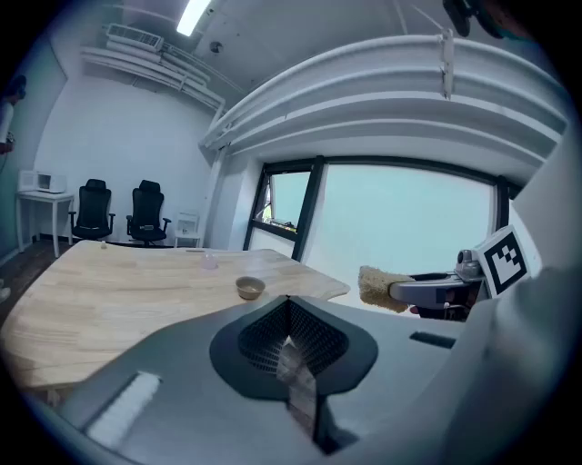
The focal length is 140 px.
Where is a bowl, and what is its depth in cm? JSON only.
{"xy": [251, 287], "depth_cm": 53.7}
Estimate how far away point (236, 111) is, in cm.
108.9
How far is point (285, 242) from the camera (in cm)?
161.4
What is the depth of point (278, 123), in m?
1.254
